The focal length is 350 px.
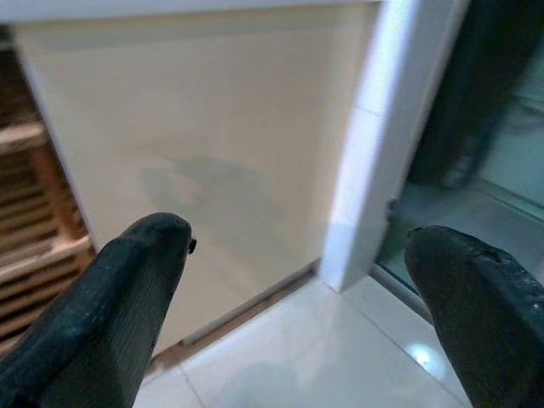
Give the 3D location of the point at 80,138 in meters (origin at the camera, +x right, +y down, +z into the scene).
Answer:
(-0.219, -0.071, 0.397)

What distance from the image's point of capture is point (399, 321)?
0.960 m

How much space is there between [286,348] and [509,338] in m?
0.888

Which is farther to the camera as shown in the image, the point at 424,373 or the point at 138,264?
the point at 424,373

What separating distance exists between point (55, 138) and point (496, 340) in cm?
43.3

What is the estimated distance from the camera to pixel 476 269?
0.236 ft

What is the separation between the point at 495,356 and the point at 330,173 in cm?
70.6

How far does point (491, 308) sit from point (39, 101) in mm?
419

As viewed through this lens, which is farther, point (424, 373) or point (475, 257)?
point (424, 373)

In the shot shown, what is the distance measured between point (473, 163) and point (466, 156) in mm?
25

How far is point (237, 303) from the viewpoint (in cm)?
81.7

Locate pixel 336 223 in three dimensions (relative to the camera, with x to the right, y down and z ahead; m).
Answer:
(0.167, 0.058, 0.877)

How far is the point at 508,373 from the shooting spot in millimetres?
65

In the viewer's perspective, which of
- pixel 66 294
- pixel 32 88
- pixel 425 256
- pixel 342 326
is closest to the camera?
pixel 66 294

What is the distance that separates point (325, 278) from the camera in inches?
40.10

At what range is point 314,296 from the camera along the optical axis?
1018 millimetres

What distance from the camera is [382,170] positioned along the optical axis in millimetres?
783

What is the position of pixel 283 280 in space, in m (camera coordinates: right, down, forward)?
(0.034, 0.207, 0.896)

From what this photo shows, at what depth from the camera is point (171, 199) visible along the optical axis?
516mm

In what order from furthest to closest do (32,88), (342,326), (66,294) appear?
1. (342,326)
2. (32,88)
3. (66,294)

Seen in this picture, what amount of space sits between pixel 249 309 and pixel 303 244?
0.232m

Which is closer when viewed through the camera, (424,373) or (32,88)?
(32,88)

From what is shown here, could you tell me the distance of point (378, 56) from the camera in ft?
2.087
